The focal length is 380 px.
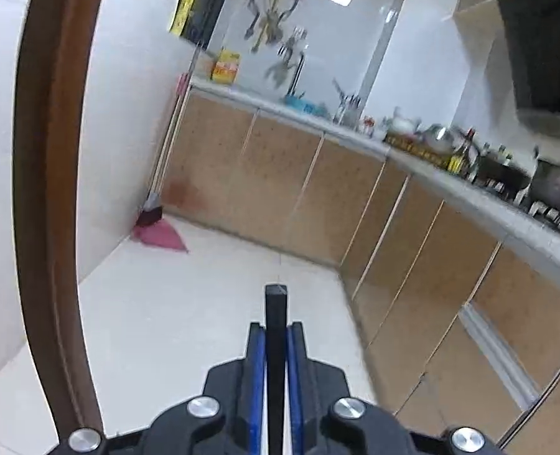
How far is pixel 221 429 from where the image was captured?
73mm

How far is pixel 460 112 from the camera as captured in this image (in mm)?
2050

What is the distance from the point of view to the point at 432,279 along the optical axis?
1181 mm

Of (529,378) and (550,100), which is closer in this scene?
(529,378)

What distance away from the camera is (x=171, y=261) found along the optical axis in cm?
167.6

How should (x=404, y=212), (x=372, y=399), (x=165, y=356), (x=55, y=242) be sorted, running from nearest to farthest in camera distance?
(x=55, y=242) < (x=165, y=356) < (x=372, y=399) < (x=404, y=212)

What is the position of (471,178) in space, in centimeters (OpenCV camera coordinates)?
(84.7, -22.2, 153.9)

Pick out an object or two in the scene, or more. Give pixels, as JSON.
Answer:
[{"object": "black chopstick", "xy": [274, 434]}]

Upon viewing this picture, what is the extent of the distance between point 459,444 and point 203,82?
2.053 metres

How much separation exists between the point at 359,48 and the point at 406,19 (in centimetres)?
40.3

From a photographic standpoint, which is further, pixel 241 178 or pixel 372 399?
pixel 241 178

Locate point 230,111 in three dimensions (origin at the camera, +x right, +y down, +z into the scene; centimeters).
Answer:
(-26.0, -61.4, 195.6)

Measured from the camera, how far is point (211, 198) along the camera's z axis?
2.127 meters

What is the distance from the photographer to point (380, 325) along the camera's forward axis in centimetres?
144.3

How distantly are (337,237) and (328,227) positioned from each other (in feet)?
0.268

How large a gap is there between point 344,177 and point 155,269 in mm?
1108

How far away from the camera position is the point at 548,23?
1.111 m

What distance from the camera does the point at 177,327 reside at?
127.7 centimetres
